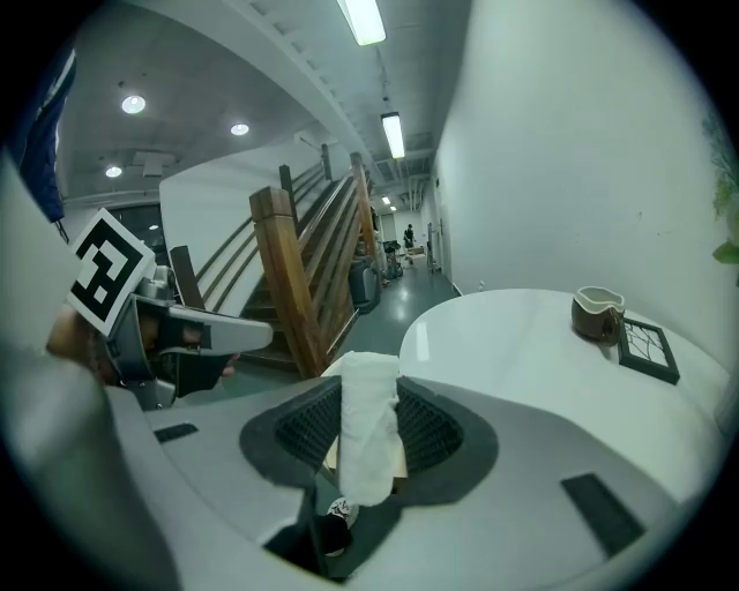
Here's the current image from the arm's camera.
<question>Am I right that the white roll at (367, 410) is closer to the camera than the surface at (498, 262), or not?</question>
<answer>yes</answer>
<question>So how far away from us is the surface at (497, 261) in this picture? Reply in plain English.</question>
<answer>I'd estimate 1032 mm.</answer>
<question>Compare the depth of the surface at (243, 270) and the surface at (392, 249). Which is farther? Reply in plain English.</question>
<answer>Looks like the surface at (392, 249).</answer>
<question>Please determine how far apart the surface at (392, 249) and the white roll at (367, 410) are. Reply in plain English.</question>
<answer>It's about 4087 mm.</answer>
<question>what is distance of the surface at (246, 233) to the camera
Reply in plain English.</question>
<answer>2035 mm, roughly.</answer>
